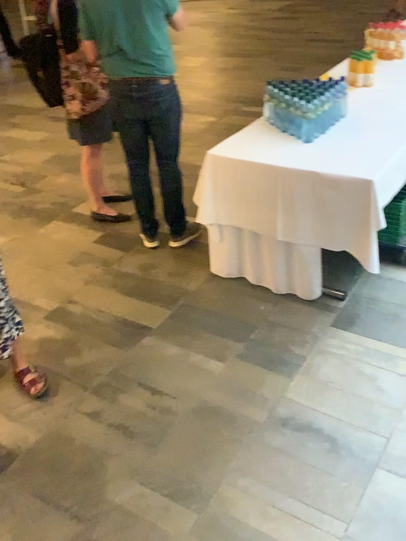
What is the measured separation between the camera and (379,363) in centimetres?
257

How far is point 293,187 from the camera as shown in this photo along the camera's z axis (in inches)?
104

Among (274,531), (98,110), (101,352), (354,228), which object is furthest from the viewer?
(98,110)

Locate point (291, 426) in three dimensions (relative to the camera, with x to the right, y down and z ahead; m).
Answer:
(0.35, 0.61, 2.33)

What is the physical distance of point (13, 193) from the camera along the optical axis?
14.6 feet

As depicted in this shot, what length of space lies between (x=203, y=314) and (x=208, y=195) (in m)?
0.60

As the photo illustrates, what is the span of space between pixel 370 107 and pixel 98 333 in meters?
1.91

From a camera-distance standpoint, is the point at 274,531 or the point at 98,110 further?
the point at 98,110

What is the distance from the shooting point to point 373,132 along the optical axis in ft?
9.48

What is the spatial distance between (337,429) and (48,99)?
7.76 feet

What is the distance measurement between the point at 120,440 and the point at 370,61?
2952 mm

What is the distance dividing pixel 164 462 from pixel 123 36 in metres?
1.99

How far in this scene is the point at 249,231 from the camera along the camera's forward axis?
2918 mm

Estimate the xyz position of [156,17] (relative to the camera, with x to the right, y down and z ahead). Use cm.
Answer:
(-24, -129, 292)

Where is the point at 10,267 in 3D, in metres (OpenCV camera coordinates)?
(-1.16, -0.02, 3.54)

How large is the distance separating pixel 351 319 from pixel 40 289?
1704 millimetres

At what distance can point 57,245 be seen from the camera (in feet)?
12.2

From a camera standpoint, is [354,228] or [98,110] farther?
[98,110]

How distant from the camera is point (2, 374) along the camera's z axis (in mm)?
2752

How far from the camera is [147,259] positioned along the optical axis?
3483 millimetres

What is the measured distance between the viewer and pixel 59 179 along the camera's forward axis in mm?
4585

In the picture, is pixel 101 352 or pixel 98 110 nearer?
pixel 101 352

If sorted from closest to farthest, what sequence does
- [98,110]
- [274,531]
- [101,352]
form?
1. [274,531]
2. [101,352]
3. [98,110]
